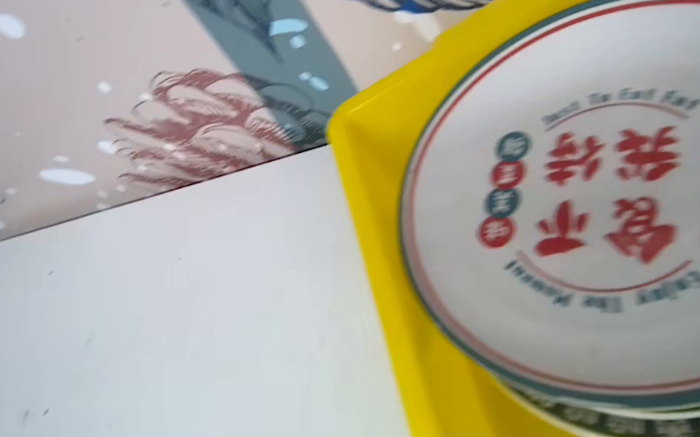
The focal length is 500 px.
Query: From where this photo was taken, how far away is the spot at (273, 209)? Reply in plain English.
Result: The spot at (273, 209) appears at a camera distance of 45 cm.
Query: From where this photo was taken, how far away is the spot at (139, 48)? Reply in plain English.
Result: The spot at (139, 48) appears at a camera distance of 41 cm.
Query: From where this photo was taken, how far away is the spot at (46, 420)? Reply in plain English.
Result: The spot at (46, 420) appears at a camera distance of 46 cm.
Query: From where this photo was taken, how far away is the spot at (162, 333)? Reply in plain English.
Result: The spot at (162, 333) appears at a camera distance of 44 cm.
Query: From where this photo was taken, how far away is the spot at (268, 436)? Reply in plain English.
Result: The spot at (268, 436) appears at a camera distance of 34 cm.
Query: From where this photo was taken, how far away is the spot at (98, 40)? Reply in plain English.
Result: The spot at (98, 40) appears at a camera distance of 41 cm.
